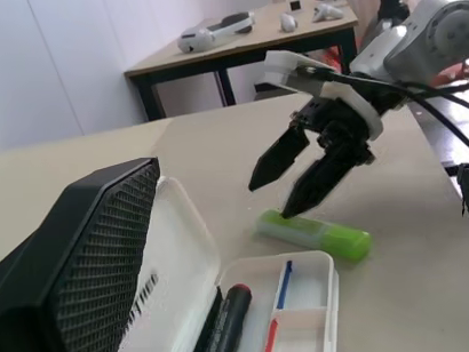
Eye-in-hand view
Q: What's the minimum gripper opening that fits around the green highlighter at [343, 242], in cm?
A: about 2 cm
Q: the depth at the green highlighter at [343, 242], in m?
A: about 0.33 m
